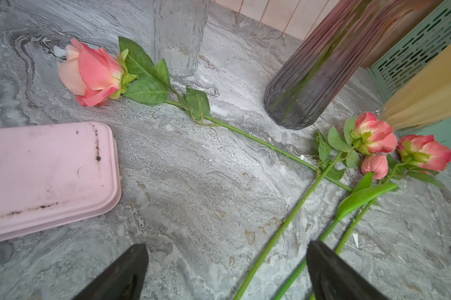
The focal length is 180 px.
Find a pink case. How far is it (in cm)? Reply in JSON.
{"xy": [47, 170], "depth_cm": 15.7}
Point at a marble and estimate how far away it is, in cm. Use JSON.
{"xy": [212, 191], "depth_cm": 22.4}
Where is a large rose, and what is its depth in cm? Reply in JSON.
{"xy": [91, 72], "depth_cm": 19.6}
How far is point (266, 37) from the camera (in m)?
0.447
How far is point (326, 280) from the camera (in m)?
0.077
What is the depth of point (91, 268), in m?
0.158
